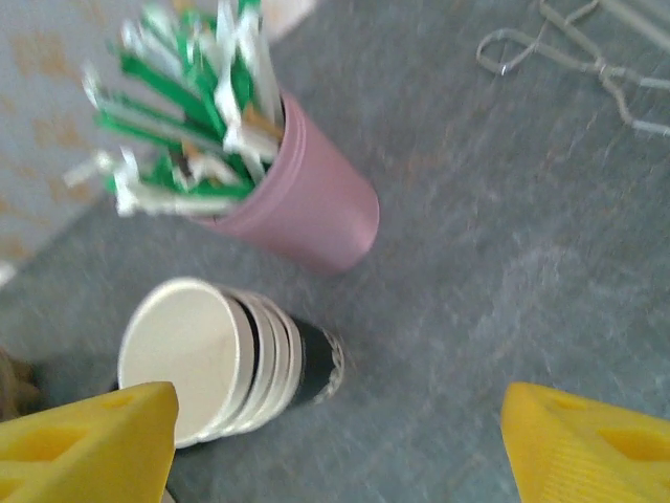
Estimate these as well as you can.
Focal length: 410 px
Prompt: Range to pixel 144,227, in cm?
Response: 51.6

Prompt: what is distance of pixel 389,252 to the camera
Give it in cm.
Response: 36.5

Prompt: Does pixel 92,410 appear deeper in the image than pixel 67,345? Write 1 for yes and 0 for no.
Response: 0

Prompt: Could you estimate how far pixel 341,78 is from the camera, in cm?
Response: 44.4

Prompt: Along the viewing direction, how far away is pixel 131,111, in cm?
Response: 25.6

